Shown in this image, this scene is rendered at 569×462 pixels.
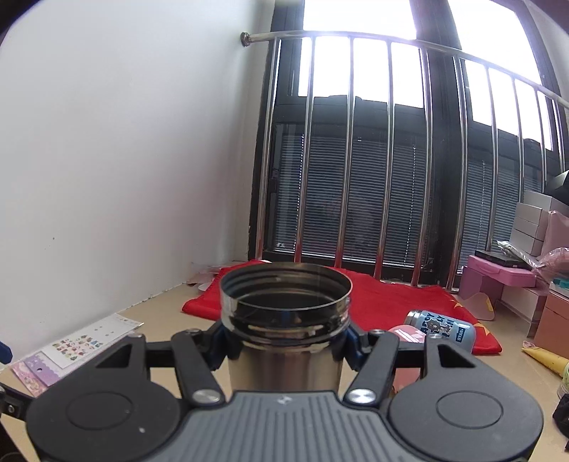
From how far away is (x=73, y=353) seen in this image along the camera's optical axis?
0.911 ft

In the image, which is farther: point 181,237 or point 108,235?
point 181,237

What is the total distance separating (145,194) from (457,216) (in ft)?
2.985

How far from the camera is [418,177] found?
0.796 meters

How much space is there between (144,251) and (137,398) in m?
0.555

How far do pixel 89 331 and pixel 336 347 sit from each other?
17.42 inches

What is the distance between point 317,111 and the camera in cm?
80.5

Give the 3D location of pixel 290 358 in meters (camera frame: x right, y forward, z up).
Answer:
(0.001, 0.099, -0.040)

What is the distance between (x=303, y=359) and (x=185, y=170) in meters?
0.654

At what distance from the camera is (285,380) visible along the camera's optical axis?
0.101 meters

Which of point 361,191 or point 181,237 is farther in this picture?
point 361,191

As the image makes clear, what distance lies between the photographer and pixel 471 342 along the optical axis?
302 mm

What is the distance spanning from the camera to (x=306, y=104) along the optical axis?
78.7cm

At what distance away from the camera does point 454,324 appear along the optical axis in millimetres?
328

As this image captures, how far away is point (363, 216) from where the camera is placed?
84.0 cm

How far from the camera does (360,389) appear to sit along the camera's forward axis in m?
0.060

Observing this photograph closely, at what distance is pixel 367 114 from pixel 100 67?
78.6cm

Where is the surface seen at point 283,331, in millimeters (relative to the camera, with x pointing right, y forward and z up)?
(-1, 97, -28)

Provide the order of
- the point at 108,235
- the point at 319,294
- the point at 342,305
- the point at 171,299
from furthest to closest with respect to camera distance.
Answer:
1. the point at 171,299
2. the point at 108,235
3. the point at 319,294
4. the point at 342,305

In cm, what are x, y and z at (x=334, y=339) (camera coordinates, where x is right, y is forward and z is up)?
(2.0, 10.4, -3.4)

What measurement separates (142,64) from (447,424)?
641mm

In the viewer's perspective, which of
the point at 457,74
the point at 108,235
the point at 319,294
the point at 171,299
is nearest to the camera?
the point at 319,294

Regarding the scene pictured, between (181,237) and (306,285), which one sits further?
(181,237)
